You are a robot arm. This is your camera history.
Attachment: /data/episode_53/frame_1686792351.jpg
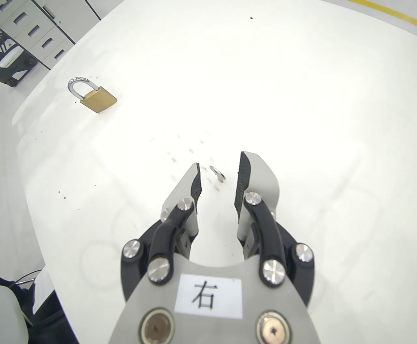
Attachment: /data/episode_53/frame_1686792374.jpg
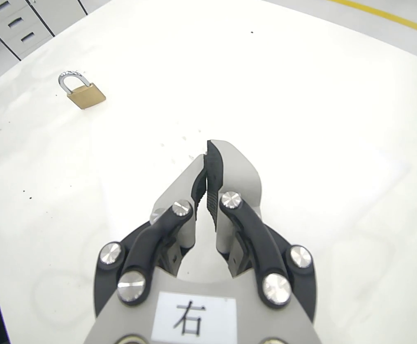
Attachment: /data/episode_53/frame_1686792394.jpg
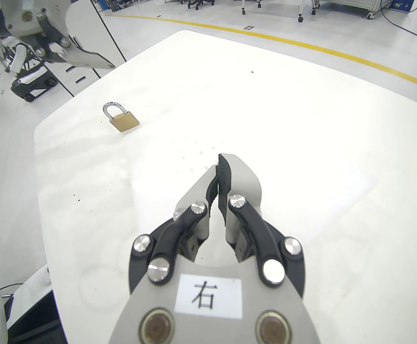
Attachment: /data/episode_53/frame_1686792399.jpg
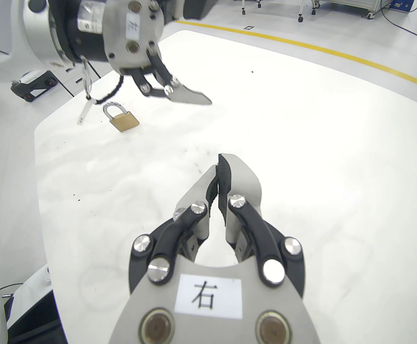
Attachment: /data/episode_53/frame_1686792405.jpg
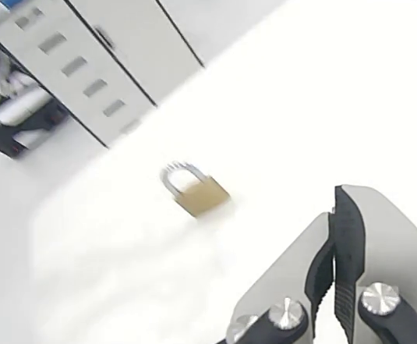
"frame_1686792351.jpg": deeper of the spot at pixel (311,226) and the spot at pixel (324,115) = spot at pixel (324,115)
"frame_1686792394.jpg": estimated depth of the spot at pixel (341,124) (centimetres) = 21
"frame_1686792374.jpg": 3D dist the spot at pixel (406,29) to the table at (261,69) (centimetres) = 173
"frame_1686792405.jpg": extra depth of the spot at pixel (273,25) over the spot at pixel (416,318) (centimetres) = 55
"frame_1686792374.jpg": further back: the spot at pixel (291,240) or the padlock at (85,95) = padlock at (85,95)
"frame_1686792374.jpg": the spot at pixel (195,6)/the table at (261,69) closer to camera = table at (261,69)
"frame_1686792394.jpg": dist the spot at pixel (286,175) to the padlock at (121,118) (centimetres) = 31
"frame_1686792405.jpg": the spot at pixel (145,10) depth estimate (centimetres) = 211
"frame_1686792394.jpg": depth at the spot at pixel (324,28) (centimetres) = 168
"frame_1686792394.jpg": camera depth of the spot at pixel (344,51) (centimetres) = 140
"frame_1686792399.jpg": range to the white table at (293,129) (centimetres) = 22
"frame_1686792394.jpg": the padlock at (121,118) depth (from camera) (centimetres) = 30
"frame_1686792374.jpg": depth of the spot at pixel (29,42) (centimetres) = 139
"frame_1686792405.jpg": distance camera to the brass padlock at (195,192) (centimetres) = 38
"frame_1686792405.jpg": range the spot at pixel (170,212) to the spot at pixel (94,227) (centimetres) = 14
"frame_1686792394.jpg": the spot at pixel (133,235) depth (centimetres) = 20
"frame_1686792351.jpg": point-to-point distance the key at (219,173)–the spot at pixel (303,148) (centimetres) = 9
